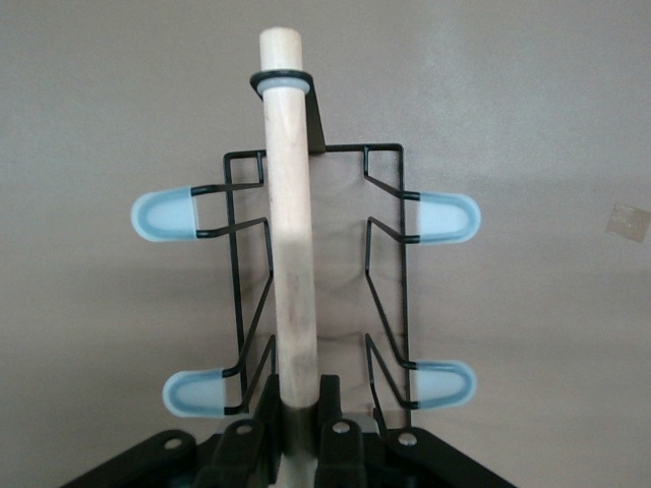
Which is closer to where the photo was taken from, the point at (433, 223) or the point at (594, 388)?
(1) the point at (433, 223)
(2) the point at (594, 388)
(1) the point at (433, 223)
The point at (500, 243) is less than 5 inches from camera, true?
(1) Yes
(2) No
(2) No
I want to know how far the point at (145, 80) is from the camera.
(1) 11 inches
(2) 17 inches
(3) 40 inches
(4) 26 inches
(1) 11 inches
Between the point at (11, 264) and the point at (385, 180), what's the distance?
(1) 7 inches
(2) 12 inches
(2) 12 inches
